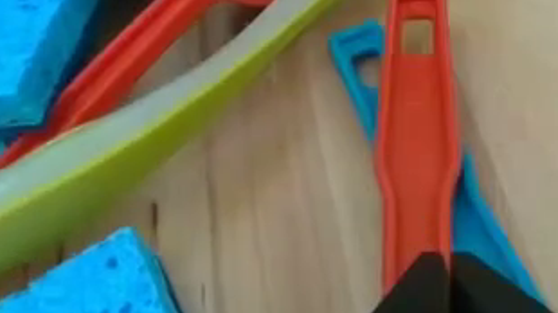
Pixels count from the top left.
Input: Which of the red brush at column 414, row 107 or the blue brush at column 357, row 54 is the shorter distance from the camera?
Output: red brush
Input: From the camera, how far is the spot at column 110, row 29? In metres, please.
Output: 0.220
Input: Does the spot at column 369, row 80 appear deeper in the image than the spot at column 90, row 308? True or false?
Output: True
